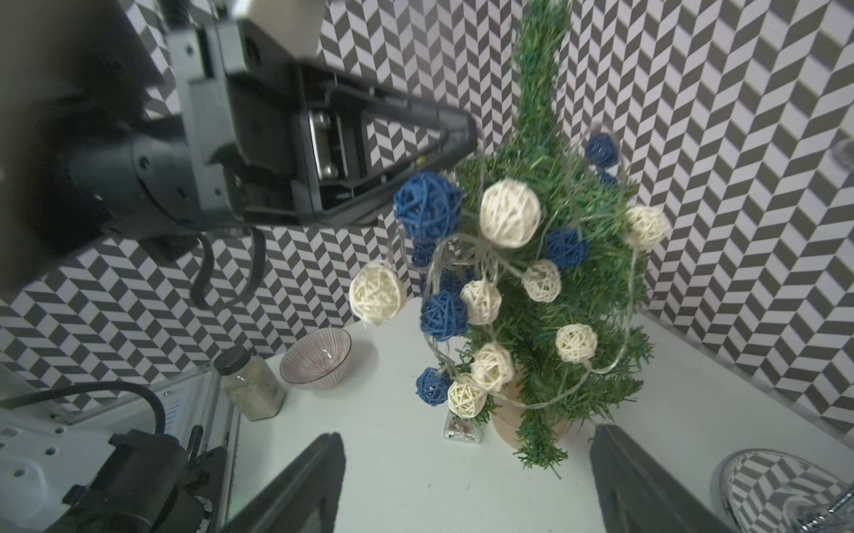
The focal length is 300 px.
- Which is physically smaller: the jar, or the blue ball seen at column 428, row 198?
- The blue ball.
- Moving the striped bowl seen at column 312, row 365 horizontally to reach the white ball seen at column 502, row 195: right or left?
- Right.
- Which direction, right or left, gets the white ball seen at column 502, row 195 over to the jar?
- Left.
